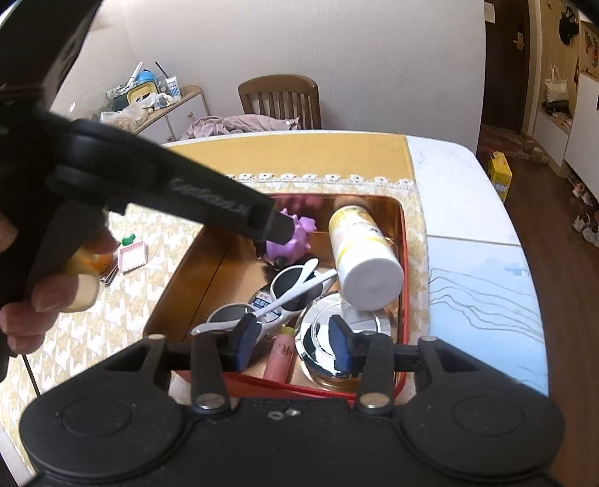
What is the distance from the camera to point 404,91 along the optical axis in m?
0.937

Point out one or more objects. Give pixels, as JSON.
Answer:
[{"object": "mirrored compact", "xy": [322, 333]}]

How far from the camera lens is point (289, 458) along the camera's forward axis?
4.1 centimetres

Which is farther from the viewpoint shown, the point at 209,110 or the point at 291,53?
the point at 209,110

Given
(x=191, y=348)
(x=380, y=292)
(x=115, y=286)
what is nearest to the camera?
(x=191, y=348)

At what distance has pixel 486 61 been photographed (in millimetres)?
1579

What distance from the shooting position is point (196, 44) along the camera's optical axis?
3.120 feet

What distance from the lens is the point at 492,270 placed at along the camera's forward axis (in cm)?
24.2

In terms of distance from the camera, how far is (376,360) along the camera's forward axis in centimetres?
7.8

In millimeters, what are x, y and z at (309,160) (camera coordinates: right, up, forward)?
(26, 155, 436)

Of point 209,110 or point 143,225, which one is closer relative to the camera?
point 143,225

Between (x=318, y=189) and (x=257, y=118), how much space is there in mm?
791

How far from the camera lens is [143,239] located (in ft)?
1.218

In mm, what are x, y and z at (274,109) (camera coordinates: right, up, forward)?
(-88, 654, 1123)

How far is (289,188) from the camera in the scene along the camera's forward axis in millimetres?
388

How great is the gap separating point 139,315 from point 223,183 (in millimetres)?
247

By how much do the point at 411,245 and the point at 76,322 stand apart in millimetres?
425

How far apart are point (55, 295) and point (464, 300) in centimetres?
30.0
